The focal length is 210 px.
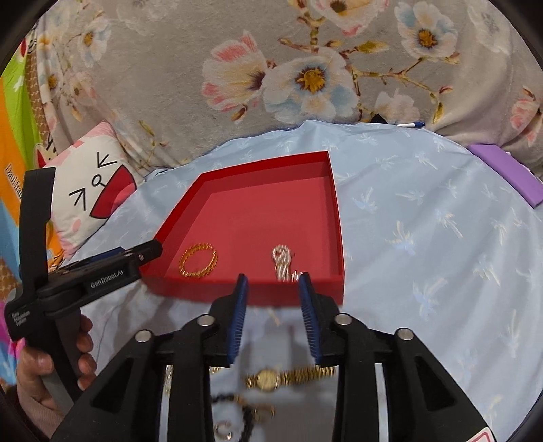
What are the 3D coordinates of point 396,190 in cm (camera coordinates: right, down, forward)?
(19.2, -6.0, 28.2)

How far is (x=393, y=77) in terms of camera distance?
0.326m

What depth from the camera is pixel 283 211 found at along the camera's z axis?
12.08 inches

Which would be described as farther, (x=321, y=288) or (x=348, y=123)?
(x=348, y=123)

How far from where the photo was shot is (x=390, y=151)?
0.332 m

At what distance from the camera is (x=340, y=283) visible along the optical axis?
0.154 metres

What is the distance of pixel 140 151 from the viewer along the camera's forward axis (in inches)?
22.31

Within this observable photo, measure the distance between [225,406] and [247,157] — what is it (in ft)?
1.458

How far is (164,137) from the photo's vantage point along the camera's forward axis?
52.3 cm

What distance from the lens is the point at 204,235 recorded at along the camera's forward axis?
315mm

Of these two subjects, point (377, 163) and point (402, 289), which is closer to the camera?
point (402, 289)

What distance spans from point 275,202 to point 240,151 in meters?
0.240

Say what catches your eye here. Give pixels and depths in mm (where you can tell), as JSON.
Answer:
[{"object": "blue cloth", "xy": [424, 238], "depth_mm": 206}, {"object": "gold watch", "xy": [270, 379], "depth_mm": 142}, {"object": "pale twisted chain", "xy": [284, 262]}]

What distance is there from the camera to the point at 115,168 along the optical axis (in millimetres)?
490

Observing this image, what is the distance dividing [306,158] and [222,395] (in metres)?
0.341

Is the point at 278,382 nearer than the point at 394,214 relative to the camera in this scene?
Yes

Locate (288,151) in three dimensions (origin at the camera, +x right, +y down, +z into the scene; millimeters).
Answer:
(33, -160, 416)

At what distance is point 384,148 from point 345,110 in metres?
0.170
